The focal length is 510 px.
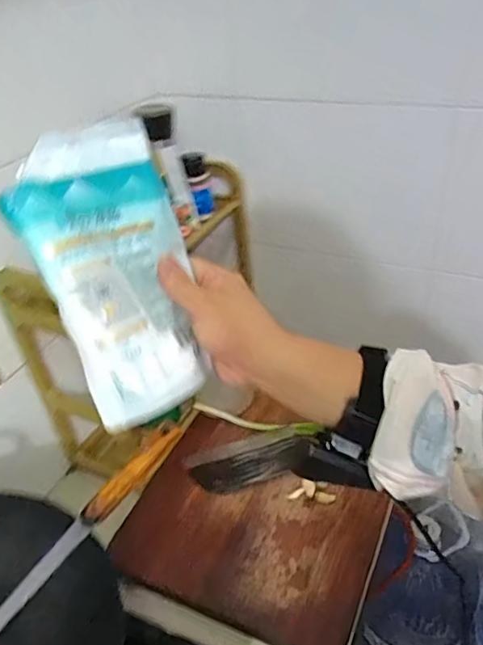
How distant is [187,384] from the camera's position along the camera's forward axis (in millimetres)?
372

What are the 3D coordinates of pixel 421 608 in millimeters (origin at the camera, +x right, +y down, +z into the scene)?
(379, 603, 1047)

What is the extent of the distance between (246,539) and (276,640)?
133 mm

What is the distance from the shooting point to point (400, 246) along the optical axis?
829 millimetres

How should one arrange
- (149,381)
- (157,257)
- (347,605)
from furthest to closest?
(347,605) > (157,257) > (149,381)

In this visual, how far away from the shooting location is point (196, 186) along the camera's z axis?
847 millimetres

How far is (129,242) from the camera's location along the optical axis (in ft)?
1.251

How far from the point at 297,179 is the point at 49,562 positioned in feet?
2.018

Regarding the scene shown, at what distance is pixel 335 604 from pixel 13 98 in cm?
96.1

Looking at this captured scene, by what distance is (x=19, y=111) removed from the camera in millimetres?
952

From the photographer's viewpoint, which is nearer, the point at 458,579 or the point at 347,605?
the point at 347,605

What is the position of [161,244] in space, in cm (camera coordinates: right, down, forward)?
(-6.0, -5.9, 39.4)

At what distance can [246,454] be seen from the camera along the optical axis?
0.810 meters

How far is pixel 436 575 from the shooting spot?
3.389 feet

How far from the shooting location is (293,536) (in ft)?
2.299

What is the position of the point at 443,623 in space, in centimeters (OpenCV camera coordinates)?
(42.5, 63.4, 104.2)

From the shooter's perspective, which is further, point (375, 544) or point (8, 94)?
point (8, 94)

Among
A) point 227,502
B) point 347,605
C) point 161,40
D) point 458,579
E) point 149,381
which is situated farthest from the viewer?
point 458,579

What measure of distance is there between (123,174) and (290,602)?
0.541 meters

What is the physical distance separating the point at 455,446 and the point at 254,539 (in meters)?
0.431

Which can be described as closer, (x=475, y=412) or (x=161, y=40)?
(x=475, y=412)

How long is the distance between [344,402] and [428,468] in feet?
0.246

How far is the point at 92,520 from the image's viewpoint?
1.618ft
